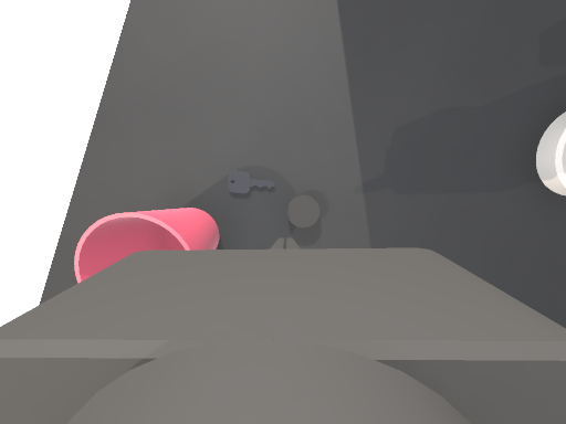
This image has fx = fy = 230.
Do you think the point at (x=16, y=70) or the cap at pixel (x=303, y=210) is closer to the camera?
the cap at pixel (x=303, y=210)

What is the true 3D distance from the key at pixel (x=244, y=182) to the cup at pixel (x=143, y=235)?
10.8 centimeters

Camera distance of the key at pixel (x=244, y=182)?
23.9 centimeters

